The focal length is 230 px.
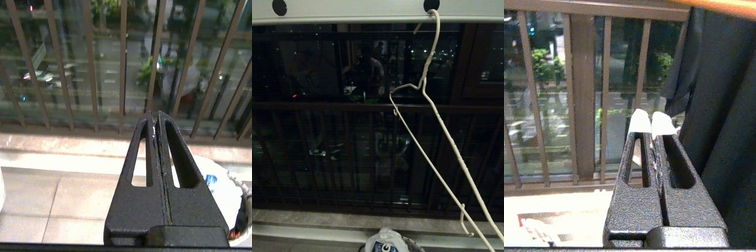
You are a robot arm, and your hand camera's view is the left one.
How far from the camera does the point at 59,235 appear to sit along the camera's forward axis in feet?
3.74

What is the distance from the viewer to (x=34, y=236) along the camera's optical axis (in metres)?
1.13

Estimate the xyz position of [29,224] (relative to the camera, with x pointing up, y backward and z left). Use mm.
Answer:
(-499, -1165, 491)

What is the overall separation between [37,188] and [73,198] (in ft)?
0.70

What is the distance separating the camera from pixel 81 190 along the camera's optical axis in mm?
1287

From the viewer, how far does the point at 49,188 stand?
50.59 inches

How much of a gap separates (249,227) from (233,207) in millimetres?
92

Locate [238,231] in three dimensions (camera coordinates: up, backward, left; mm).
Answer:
(-436, -917, -469)

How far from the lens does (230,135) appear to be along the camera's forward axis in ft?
3.89

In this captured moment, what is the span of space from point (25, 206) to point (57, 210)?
0.563 feet

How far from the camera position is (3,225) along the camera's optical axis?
115.5cm

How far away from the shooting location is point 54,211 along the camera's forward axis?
3.970 feet

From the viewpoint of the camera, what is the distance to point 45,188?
1284 millimetres

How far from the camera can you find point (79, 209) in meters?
1.22

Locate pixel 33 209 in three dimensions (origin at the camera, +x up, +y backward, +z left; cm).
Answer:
(-44.0, -121.1, 48.9)

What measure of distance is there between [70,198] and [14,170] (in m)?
0.37

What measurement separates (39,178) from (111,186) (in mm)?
415
